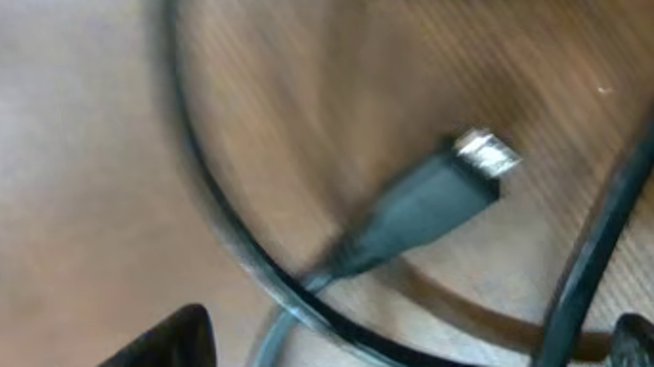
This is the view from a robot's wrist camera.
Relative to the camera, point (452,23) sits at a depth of 12 cm.
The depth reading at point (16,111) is 18 cm.
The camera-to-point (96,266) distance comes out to 19 cm.
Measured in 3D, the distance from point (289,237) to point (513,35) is 7 cm.
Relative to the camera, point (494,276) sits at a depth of 13 cm.
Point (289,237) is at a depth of 15 cm.
